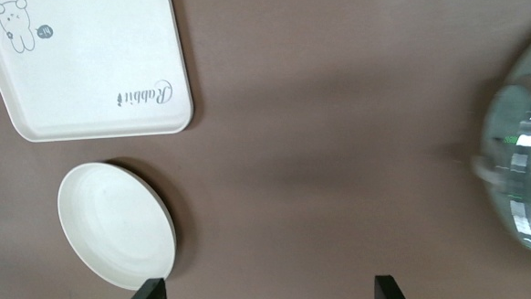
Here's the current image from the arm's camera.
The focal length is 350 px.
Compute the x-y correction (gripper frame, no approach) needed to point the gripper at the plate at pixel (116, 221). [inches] left 9.7, down 3.1
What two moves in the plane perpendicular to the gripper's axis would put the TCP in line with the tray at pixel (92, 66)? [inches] left 9.4, up 5.4
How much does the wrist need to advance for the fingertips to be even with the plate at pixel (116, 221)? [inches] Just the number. 13.6
